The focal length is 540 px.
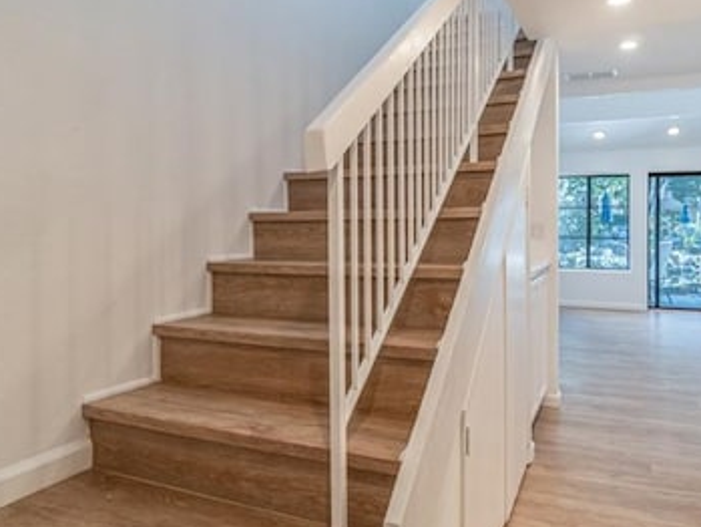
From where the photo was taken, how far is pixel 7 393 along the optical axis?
1671mm

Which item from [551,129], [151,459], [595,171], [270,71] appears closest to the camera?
[151,459]

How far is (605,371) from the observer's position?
448 centimetres

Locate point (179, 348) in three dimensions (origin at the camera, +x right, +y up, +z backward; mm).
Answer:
(-602, -301, -2060)

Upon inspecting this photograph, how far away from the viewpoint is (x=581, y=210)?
8.29 metres

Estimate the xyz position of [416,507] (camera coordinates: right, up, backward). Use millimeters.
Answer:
(164, -570, -1305)

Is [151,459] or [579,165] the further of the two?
[579,165]

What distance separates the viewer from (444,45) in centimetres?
197

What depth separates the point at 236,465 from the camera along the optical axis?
1616 millimetres

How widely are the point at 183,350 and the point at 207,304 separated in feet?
1.09

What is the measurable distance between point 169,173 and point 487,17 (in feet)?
5.38

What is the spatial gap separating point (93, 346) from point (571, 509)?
2002mm

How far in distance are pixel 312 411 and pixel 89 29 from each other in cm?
144

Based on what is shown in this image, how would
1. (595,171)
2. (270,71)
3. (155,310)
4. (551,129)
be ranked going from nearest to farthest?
(155,310), (270,71), (551,129), (595,171)

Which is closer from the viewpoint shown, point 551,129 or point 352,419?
point 352,419

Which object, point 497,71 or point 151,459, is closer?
point 151,459

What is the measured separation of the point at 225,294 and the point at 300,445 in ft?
3.18

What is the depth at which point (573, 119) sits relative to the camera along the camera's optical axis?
6.10 metres

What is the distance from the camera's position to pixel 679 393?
12.5 feet

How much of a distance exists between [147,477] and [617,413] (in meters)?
2.93

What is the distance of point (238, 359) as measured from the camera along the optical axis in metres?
1.94

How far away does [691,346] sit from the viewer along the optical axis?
17.0 feet

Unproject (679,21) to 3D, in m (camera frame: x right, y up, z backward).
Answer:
(1.74, 1.28, -2.61)
